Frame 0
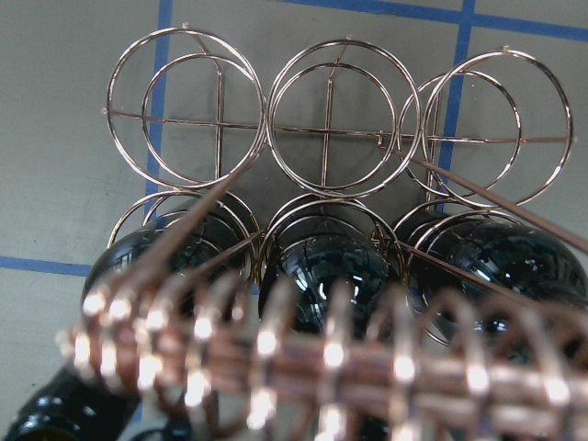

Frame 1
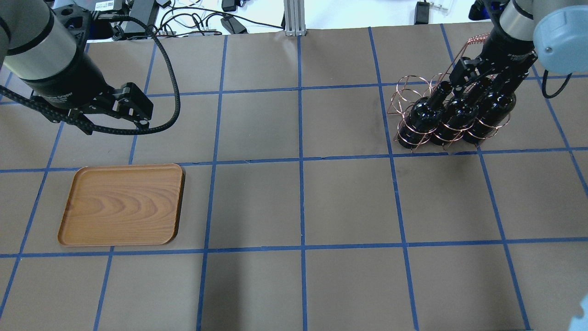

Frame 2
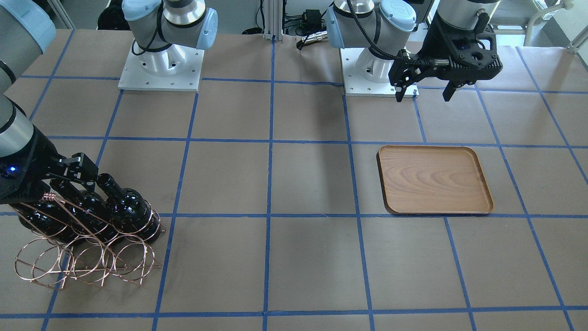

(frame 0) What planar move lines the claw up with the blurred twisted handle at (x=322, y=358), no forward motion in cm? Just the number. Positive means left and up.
0.5, 3.2
